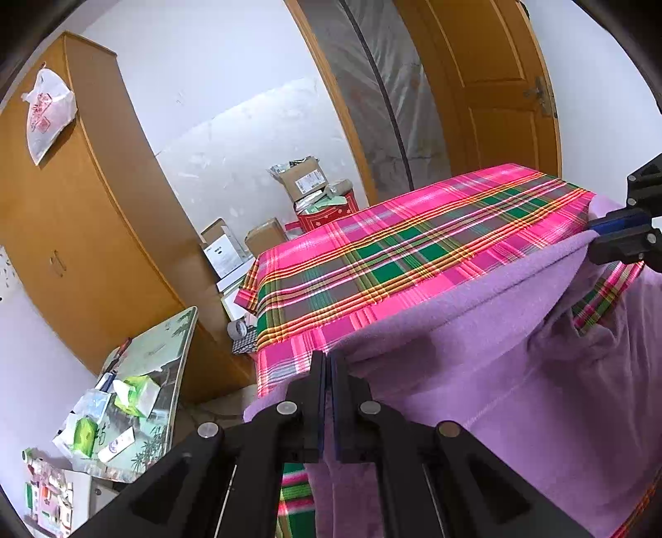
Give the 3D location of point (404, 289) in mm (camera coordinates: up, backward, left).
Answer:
(1, -313, -97)

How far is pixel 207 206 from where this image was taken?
120.2 cm

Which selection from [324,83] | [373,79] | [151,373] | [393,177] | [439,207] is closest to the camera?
[439,207]

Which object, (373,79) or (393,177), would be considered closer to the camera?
(373,79)

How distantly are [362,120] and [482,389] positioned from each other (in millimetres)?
1697

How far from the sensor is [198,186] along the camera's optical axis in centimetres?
113.0

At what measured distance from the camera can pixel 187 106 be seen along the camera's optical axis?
0.877 metres

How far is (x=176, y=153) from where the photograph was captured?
99.7 cm

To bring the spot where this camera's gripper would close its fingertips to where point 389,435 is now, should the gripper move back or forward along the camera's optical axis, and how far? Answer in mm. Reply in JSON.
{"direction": "back", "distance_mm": 67}

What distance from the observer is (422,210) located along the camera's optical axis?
45.9 centimetres

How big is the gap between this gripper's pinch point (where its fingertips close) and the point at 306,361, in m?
0.159

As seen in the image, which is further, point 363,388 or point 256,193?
point 256,193

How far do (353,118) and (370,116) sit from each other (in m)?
0.125

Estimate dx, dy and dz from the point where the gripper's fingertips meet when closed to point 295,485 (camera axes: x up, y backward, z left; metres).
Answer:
(-0.134, -0.041, 0.028)

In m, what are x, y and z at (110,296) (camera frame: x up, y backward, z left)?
(-0.023, -0.718, 0.850)

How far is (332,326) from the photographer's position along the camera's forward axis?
0.309 meters

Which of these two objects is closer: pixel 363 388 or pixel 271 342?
pixel 363 388

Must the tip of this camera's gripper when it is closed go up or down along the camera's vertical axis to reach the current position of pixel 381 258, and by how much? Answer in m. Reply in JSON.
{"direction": "up", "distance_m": 0.084}

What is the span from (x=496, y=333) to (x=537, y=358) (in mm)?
88

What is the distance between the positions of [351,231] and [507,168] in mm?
503

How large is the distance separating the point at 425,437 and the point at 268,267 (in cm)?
45.2

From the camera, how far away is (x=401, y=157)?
5.178ft

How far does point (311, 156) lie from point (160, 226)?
30.59 inches

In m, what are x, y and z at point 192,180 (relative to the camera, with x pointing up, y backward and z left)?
(0.577, -1.100, 0.712)

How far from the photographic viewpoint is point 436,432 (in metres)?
0.063

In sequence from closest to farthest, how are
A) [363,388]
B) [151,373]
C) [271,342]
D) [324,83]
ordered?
[363,388]
[271,342]
[151,373]
[324,83]

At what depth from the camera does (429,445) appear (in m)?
0.062
